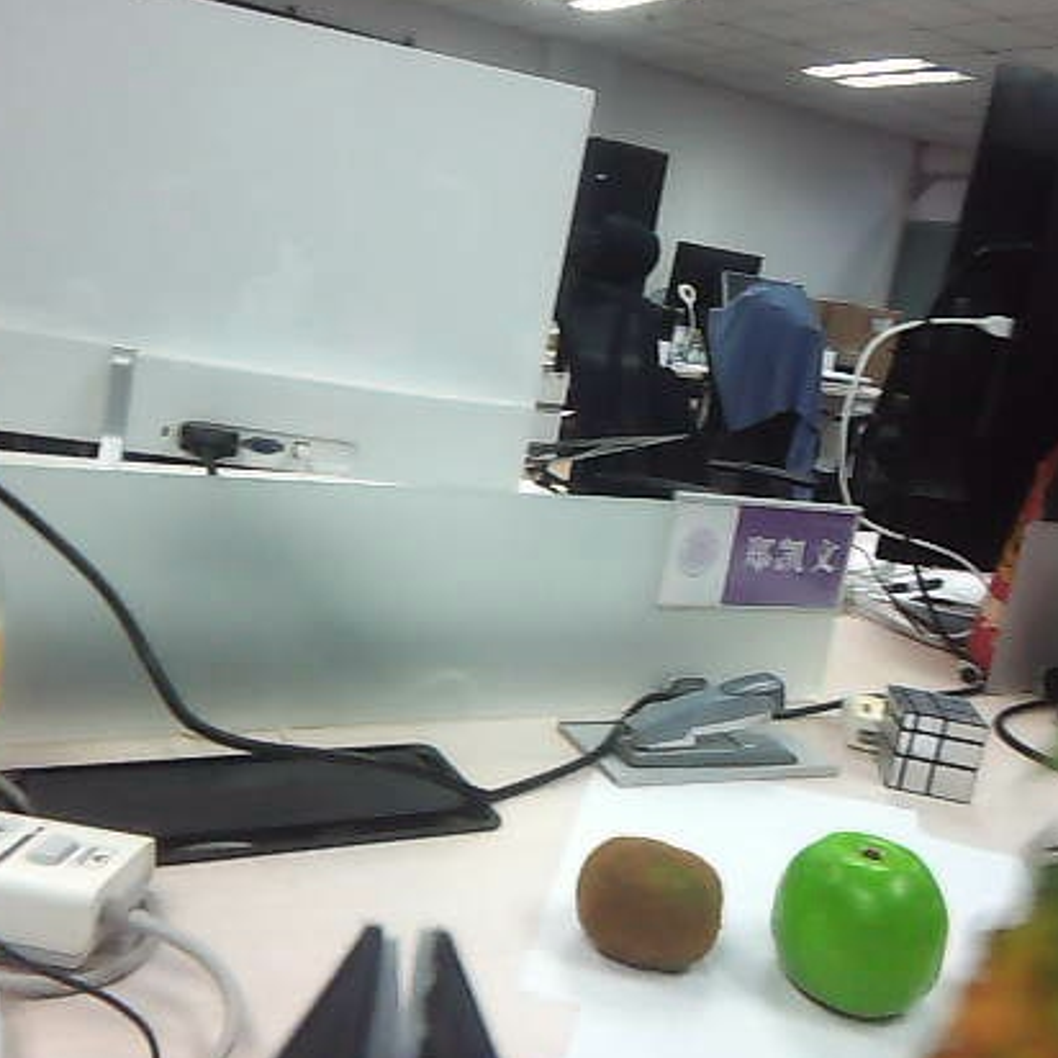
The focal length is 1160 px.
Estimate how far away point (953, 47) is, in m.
6.331
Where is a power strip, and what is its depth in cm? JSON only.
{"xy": [50, 887], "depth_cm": 47.0}
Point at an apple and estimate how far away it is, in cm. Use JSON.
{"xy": [861, 915], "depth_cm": 52.6}
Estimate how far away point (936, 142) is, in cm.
653.4
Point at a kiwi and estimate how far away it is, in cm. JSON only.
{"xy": [648, 900], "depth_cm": 54.3}
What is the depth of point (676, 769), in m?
0.780
